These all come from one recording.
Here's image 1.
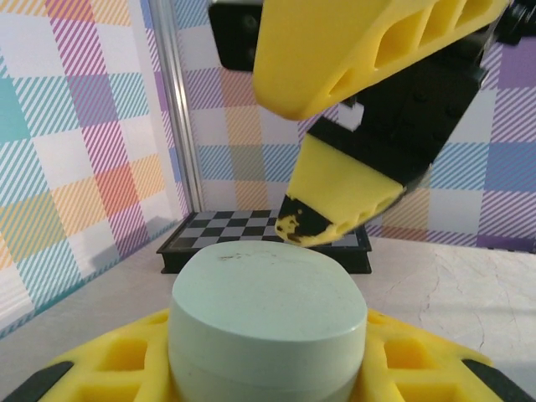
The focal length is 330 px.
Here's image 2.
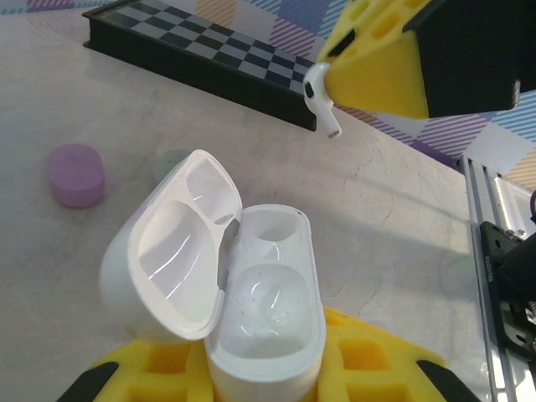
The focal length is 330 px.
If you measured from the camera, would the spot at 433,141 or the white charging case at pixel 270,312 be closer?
Checking the spot at 433,141 against the white charging case at pixel 270,312, the one with less depth is the white charging case at pixel 270,312.

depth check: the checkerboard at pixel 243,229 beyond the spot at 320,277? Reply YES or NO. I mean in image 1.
YES

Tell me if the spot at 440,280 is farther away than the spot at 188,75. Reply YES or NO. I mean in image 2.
NO

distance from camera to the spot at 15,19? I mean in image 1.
The camera depth at the spot at 15,19 is 0.486 metres.

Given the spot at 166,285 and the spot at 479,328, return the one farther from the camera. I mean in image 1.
Of the spot at 166,285 and the spot at 479,328, the more distant from the viewpoint is the spot at 166,285.

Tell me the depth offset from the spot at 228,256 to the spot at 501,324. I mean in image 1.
From the viewpoint, the spot at 501,324 is farther than the spot at 228,256 by approximately 0.316 metres.

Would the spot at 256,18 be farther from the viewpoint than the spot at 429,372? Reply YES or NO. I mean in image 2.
YES

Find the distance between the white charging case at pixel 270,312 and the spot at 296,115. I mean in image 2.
The real-world distance between the white charging case at pixel 270,312 and the spot at 296,115 is approximately 0.454 metres.

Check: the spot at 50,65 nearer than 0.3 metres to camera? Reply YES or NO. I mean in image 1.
NO

